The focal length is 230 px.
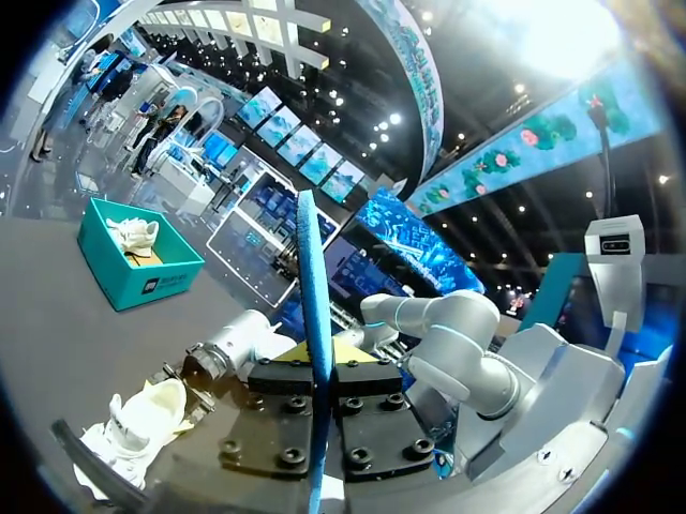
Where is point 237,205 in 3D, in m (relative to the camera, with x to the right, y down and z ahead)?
(-2.704, -1.420, 5.780)

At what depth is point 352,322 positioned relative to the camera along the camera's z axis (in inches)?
96.05

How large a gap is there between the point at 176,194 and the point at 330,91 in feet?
15.320

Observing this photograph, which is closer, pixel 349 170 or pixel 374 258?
pixel 374 258

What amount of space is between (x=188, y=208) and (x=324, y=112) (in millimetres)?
4793

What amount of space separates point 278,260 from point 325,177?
2.871 metres

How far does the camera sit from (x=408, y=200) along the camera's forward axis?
6148 millimetres

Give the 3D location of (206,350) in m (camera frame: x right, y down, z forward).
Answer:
(-0.271, 0.199, 0.393)

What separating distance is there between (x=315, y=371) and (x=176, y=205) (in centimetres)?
485.9

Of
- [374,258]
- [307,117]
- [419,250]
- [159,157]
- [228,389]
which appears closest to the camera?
[228,389]

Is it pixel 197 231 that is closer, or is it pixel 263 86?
pixel 197 231

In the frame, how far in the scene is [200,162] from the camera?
14.747 ft

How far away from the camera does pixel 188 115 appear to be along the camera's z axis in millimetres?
3714

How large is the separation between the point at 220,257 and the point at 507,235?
21.956 feet

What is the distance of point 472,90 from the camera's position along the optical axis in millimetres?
2706

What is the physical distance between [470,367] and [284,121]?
7.501 metres

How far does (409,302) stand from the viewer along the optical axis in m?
0.521

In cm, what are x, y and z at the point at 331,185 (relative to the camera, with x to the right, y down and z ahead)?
(-10.1, -210.6, 656.6)

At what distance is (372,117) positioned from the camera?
4.906 m

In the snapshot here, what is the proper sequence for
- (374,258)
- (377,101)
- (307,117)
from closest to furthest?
(374,258) < (377,101) < (307,117)

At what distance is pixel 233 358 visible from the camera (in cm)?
40.1

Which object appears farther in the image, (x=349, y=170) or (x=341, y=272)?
(x=349, y=170)

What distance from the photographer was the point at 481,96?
2.682 meters
